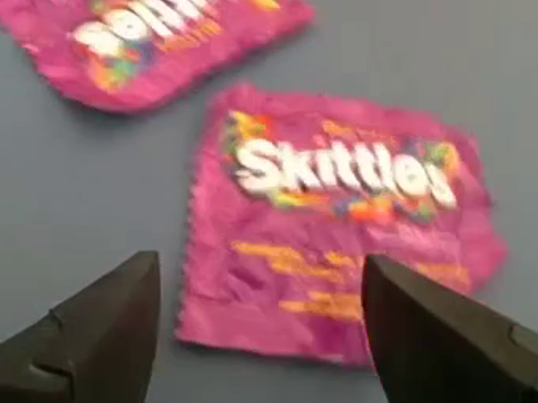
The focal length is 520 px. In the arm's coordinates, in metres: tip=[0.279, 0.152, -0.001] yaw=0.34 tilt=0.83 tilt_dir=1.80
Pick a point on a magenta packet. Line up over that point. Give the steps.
Magenta packet: at (339, 179)
Going straight down, the gripper lands at: (259, 281)
Error right in the image ~ 0.021 m
Error up in the image ~ 0.027 m
Image right, in the arm's axes = (cos(yaw), sin(yaw)) = (cos(0.34), sin(0.34)) = (0.943, 0.333)
Image up, in the arm's axes = (-sin(yaw), cos(yaw)) = (-0.333, 0.943)
Move = error right * image right + error up * image up = 0.021 * (0.943, 0.333) + 0.027 * (-0.333, 0.943) = (0.011, 0.032) m
Goal = tip + move = (0.279, 0.152) + (0.011, 0.032) = (0.290, 0.184) m
Length of the move = sqrt(0.011**2 + 0.032**2) = 0.034 m
Lined up before the move (within 0.02 m)? 0.034 >= 0.02, so no
